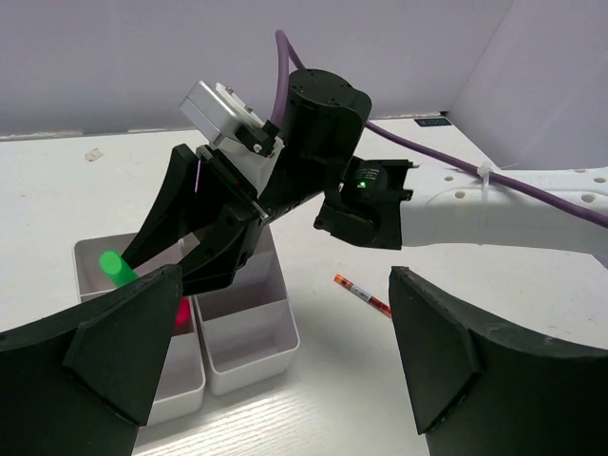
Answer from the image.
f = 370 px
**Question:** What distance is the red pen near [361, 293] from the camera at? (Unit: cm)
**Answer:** 53.5 centimetres

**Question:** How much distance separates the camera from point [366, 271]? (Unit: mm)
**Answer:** 569 millimetres

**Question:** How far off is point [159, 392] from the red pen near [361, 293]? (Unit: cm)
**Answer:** 29.0 centimetres

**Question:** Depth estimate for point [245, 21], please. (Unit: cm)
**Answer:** 62.7 centimetres

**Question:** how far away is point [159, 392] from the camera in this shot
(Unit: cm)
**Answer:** 39.4 centimetres

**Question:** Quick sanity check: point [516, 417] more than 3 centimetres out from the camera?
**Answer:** Yes

